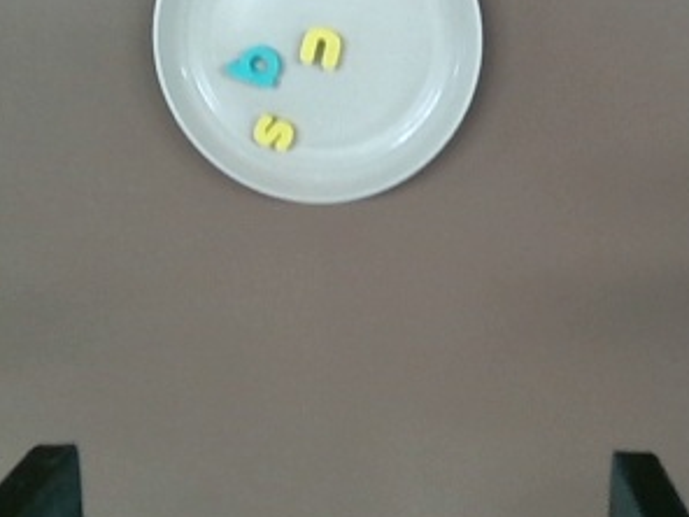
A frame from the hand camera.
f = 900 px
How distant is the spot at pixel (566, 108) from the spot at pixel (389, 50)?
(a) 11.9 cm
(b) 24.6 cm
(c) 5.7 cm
a
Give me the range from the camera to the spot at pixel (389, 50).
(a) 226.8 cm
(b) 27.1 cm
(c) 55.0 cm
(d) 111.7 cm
c
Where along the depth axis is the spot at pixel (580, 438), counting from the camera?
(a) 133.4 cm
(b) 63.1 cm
b
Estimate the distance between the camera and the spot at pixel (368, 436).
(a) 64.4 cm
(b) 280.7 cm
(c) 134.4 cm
a
